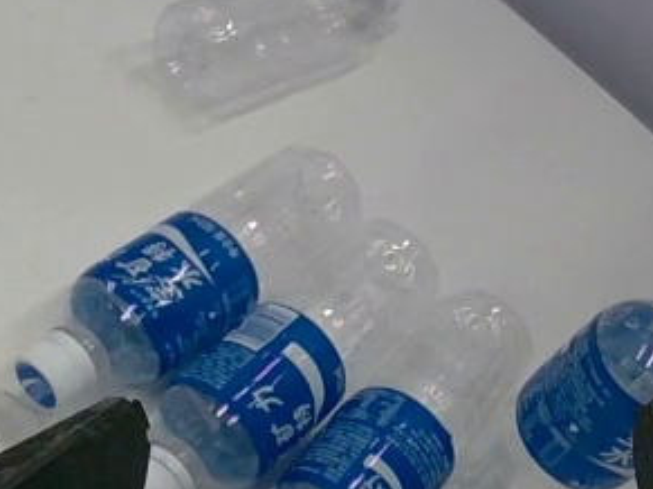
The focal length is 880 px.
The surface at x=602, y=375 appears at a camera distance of 0.338 metres.
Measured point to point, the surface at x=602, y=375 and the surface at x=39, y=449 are 0.267 metres apart.
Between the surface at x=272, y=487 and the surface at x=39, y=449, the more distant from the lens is the surface at x=272, y=487.
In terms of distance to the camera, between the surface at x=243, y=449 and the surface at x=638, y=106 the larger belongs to the surface at x=638, y=106.
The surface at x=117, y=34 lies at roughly 0.599 metres from the camera.
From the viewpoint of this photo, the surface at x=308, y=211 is 0.488 metres away.
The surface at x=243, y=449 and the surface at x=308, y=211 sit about 0.151 metres from each other.
